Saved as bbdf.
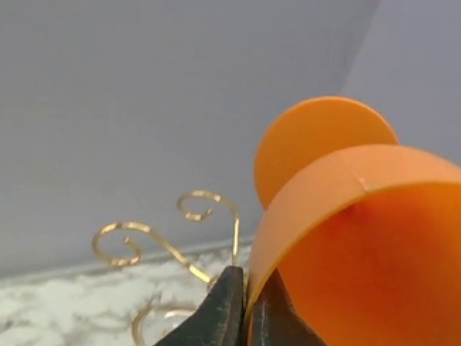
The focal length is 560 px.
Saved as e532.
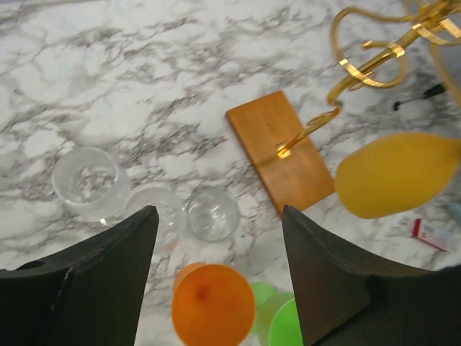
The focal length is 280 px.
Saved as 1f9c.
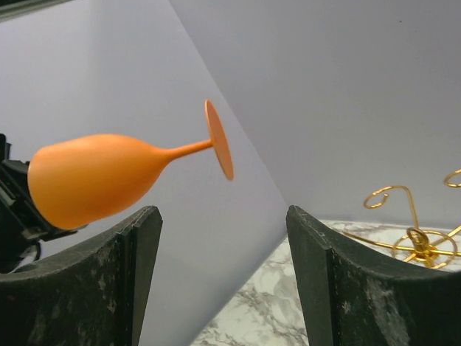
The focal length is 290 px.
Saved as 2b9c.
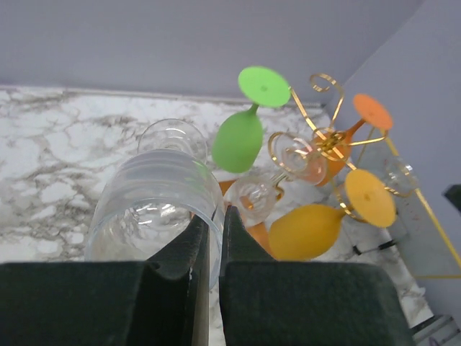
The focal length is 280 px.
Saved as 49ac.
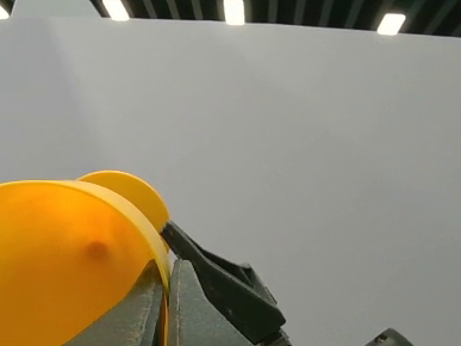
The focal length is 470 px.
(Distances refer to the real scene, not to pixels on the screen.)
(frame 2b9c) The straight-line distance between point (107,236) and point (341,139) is 338 mm.
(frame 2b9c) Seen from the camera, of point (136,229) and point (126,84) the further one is point (126,84).
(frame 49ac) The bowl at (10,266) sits 153 mm from the camera.
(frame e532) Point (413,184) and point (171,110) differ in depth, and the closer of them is point (413,184).
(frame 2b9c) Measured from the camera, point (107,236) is 136 mm away.
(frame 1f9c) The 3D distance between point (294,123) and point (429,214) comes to 418 mm.
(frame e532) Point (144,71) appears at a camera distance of 501 mm.
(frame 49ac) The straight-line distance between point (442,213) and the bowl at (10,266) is 583 mm.
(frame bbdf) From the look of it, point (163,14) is 740 mm from the camera.
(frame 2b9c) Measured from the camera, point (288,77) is 859 mm away.
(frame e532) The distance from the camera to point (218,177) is 481 mm.
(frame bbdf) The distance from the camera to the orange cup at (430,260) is 177 mm.
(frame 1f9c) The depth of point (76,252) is 88 mm.
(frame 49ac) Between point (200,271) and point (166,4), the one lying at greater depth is point (166,4).
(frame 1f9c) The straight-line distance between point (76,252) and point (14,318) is 33 mm.
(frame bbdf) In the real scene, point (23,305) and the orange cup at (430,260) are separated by 745 mm, point to point.
